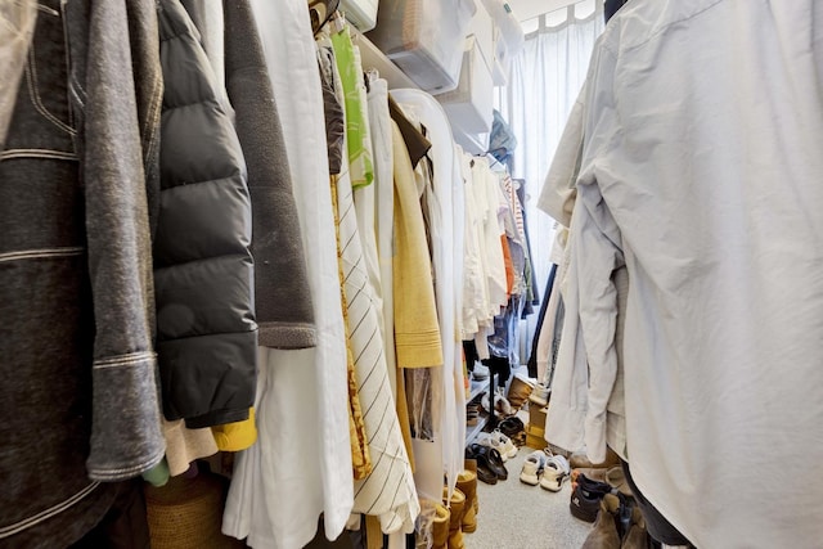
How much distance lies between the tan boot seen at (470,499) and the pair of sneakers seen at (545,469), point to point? ~0.50 m
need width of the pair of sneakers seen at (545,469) ~0.20 m
